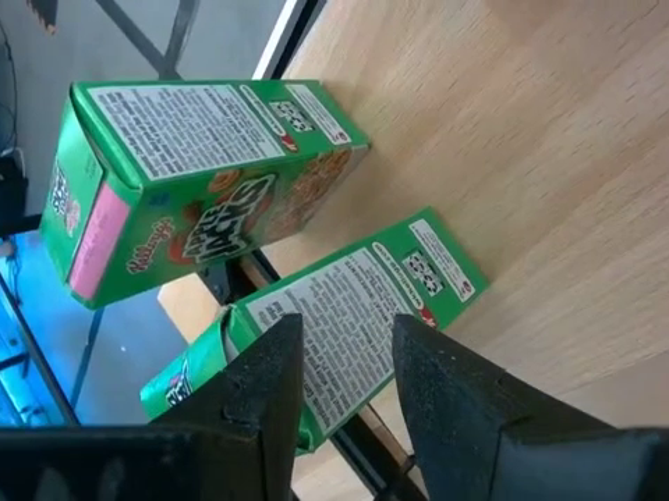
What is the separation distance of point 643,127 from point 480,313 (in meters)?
0.091

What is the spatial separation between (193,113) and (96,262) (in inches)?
2.28

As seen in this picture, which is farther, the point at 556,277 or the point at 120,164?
the point at 556,277

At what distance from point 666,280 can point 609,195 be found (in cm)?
3.4

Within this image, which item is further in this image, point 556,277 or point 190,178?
point 556,277

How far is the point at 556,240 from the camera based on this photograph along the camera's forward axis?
6.90 inches

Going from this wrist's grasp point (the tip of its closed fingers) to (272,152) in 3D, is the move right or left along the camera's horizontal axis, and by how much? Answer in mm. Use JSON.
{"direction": "left", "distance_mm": 26}

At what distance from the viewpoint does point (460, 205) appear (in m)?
0.193

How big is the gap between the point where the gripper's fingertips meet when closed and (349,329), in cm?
1.6

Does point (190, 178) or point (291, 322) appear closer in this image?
point (291, 322)

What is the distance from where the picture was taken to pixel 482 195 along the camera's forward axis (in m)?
0.187

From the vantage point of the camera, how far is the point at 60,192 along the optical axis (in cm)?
14.1

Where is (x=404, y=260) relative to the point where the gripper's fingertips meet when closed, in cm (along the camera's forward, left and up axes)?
(5.1, -2.1, 1.6)

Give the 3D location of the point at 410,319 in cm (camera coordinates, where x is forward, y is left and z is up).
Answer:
(10.4, -1.7, -1.6)

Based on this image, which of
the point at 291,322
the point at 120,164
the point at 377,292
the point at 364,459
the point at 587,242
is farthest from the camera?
the point at 364,459

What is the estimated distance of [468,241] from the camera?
19.5 cm

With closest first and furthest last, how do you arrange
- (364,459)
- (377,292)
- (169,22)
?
(377,292)
(364,459)
(169,22)

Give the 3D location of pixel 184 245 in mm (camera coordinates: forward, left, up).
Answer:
(167, 57, 2)

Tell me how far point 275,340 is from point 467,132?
0.132 metres

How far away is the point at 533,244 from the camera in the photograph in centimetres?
18.1

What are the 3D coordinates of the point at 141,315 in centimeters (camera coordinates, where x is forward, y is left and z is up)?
(209.4, 92.3, -31.0)

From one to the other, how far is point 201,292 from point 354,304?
285 millimetres

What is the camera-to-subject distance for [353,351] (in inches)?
4.84

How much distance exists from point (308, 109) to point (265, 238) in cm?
6.7

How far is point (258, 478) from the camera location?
5.6 cm

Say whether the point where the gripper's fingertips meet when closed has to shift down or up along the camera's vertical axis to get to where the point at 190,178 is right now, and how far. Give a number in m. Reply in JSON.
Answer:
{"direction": "up", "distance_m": 0.041}

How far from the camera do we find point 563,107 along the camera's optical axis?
0.162 meters
